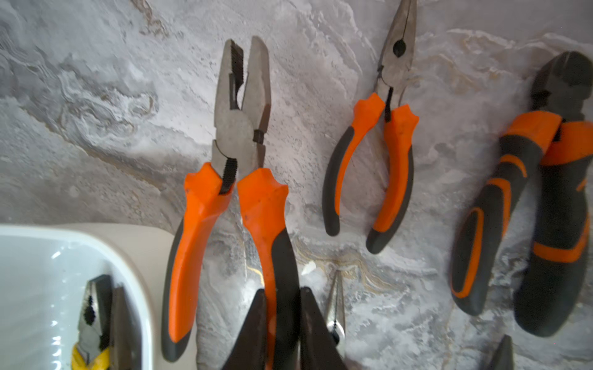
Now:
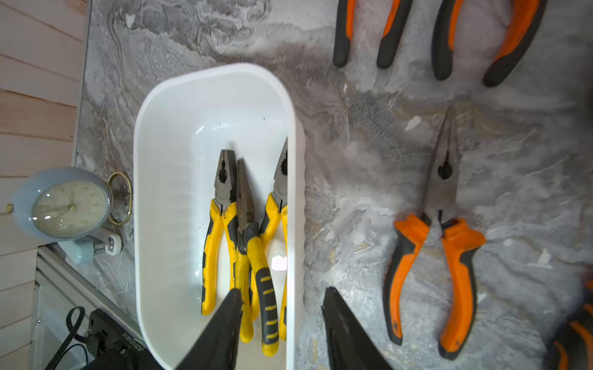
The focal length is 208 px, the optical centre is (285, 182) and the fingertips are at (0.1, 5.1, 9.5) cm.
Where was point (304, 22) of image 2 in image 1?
[197, 134]
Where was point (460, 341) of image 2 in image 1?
out of view
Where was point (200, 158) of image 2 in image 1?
[63, 276]
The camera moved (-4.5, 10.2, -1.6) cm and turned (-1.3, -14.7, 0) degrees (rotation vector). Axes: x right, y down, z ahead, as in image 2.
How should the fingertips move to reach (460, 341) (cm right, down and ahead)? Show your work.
Match in image 1: out of view, so can't triangulate
Estimated depth ≈ 14.6 cm
Right of the camera ≈ 12.4 cm
Down from the camera ≈ 10.4 cm
From the fingertips = (right, down, depth) - fingertips = (12.4, 10.4, 14.6) - (0.1, 5.1, 9.5) = (12.3, 5.3, 5.1) cm
Between the fingers? no
